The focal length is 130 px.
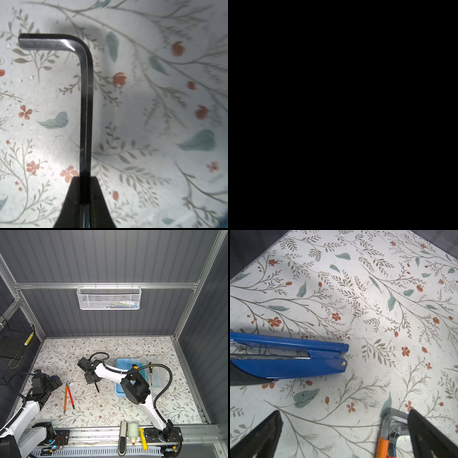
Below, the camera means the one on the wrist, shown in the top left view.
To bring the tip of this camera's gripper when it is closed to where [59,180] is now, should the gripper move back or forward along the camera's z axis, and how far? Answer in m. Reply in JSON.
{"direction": "forward", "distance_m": 0.023}

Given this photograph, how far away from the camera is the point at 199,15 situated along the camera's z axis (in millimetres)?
120

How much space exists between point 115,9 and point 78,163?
129mm

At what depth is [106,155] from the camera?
0.12 m

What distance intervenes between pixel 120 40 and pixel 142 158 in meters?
0.10

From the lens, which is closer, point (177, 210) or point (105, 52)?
point (105, 52)

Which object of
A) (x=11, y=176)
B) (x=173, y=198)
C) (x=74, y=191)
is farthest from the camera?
(x=173, y=198)

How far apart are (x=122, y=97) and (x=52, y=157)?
82mm

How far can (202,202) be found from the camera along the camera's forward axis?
0.478 ft

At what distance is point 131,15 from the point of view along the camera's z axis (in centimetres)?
10.9

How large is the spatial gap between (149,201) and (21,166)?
0.13 metres

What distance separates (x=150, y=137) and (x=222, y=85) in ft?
0.24

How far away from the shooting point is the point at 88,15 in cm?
10.2

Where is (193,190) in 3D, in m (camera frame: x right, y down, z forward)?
(0.072, 0.068, 0.142)

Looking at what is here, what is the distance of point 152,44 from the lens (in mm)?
116

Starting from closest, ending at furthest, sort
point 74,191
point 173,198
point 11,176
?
1. point 74,191
2. point 11,176
3. point 173,198

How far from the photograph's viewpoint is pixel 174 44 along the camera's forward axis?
0.12 m

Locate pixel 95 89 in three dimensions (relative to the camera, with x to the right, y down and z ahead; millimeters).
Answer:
(-18, -20, 111)

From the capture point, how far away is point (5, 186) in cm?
10.6

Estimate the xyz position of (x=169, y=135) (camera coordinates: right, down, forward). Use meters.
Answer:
(0.047, 0.018, 0.130)

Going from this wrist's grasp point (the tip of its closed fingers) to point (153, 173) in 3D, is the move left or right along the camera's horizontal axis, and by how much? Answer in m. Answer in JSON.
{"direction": "right", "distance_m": 0.057}

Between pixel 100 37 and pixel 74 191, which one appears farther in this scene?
pixel 100 37

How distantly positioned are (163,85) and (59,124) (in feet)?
0.32

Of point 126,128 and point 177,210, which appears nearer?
point 126,128

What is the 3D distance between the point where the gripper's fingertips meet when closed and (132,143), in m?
0.05

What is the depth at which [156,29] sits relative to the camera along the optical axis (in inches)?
4.51

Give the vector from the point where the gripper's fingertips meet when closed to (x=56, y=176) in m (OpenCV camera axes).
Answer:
(-0.032, 0.008, 0.022)
